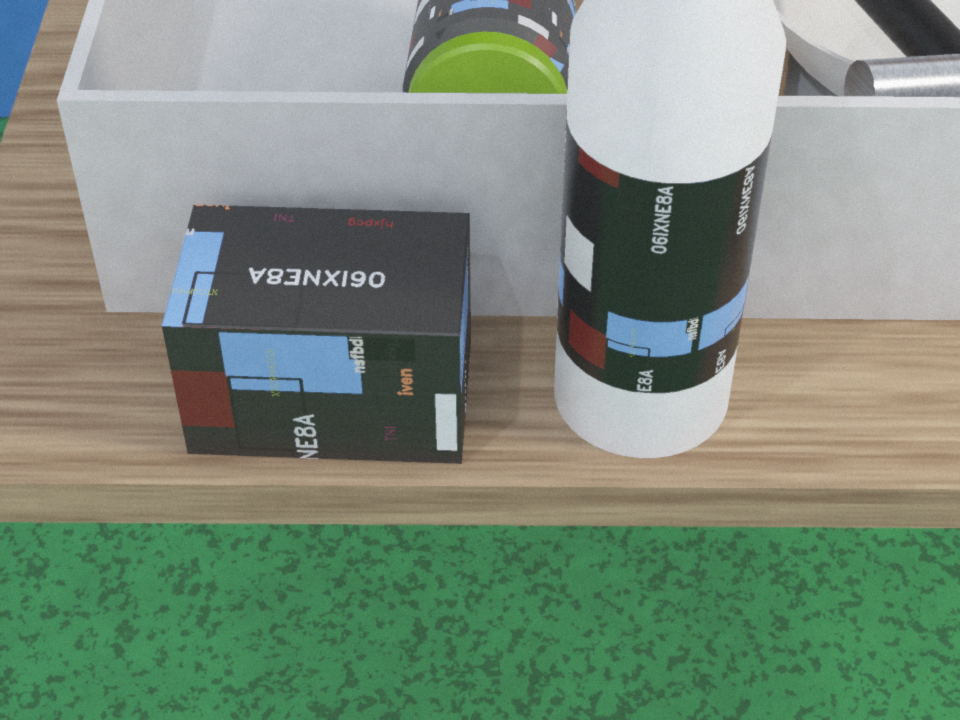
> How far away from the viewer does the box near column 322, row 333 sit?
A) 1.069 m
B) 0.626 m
B
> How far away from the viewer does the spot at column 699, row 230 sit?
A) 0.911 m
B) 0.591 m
B
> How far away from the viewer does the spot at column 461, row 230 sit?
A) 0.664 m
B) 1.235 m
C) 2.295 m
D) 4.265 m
A
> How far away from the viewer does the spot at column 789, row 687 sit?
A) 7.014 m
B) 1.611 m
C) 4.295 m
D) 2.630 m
B
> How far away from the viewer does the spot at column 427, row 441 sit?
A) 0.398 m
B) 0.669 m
B
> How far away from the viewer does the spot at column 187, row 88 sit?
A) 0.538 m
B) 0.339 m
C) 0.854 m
C
